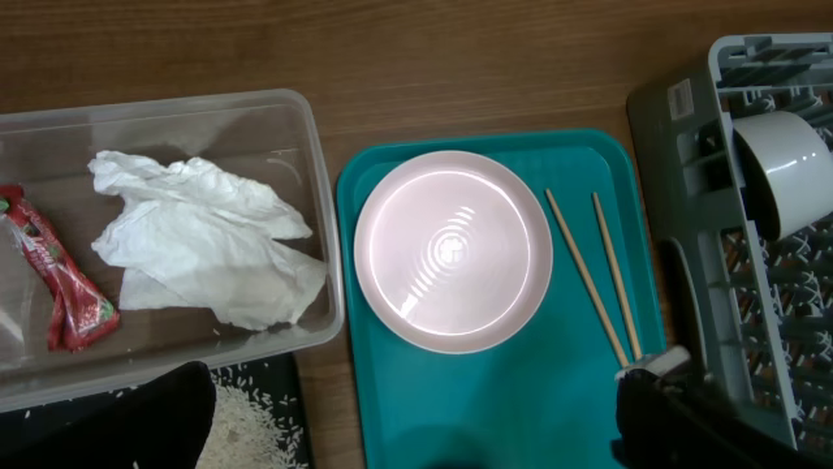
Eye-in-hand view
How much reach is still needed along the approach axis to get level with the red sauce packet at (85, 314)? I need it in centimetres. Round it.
20
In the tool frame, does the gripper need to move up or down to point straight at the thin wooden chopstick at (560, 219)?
down
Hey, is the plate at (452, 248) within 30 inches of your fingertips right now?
yes
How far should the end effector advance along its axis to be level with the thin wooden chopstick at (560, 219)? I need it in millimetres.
322
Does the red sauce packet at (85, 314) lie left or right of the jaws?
left
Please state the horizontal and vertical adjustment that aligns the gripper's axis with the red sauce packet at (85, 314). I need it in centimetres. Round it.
left: 26 / down: 13
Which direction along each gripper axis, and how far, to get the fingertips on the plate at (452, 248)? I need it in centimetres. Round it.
right: 3 / down: 12 / forward: 29
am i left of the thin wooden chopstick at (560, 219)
yes
